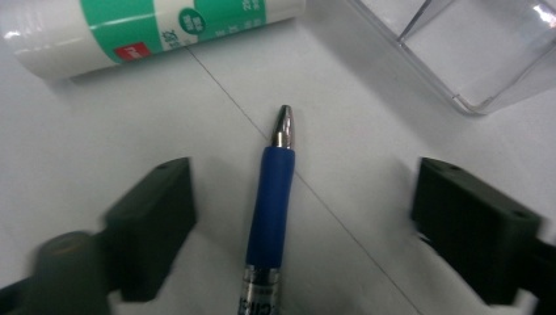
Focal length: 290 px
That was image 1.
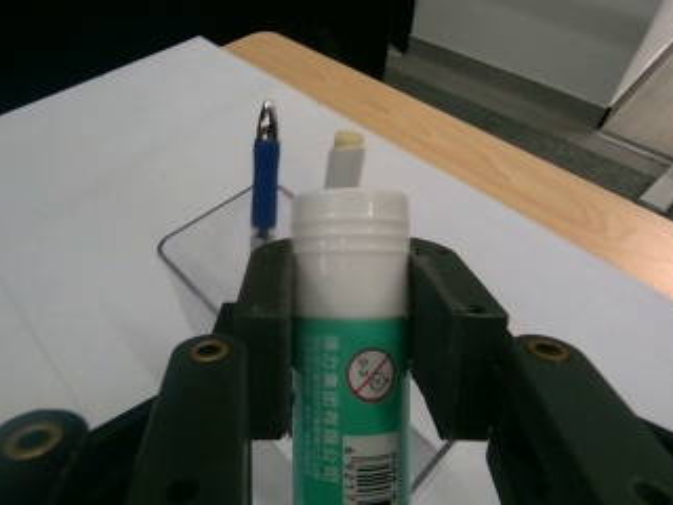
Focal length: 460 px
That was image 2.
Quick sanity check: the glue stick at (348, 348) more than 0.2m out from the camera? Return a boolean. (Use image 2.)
False
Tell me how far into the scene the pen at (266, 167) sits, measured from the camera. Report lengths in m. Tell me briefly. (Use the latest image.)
The camera is 0.193m from the pen at (266, 167).
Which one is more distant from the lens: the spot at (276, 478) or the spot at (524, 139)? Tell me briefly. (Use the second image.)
The spot at (524, 139) is farther.
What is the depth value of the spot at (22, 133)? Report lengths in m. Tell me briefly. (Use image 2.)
The camera is 0.393m from the spot at (22, 133).
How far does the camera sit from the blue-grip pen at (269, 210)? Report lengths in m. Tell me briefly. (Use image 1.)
Somewhere near 0.092m.
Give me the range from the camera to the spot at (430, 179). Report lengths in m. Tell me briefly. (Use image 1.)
0.078m from the camera.
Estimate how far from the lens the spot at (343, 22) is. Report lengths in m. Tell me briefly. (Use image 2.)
Estimated at 1.397m.
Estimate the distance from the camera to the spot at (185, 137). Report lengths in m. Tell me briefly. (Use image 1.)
Its depth is about 0.107m.
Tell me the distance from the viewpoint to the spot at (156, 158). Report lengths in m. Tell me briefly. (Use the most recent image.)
The spot at (156, 158) sits about 0.376m away.
